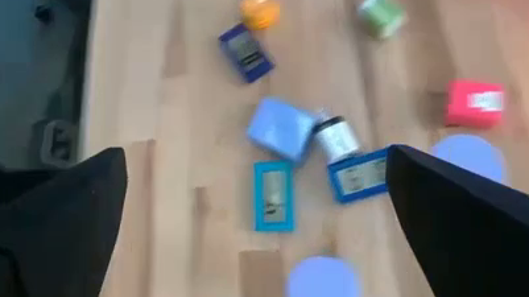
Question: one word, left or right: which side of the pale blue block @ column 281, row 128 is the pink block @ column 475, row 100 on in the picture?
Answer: right

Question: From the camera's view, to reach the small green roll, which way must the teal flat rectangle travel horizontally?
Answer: right

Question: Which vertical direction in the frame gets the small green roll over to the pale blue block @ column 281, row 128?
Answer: down

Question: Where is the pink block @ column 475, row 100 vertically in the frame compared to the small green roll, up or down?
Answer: down

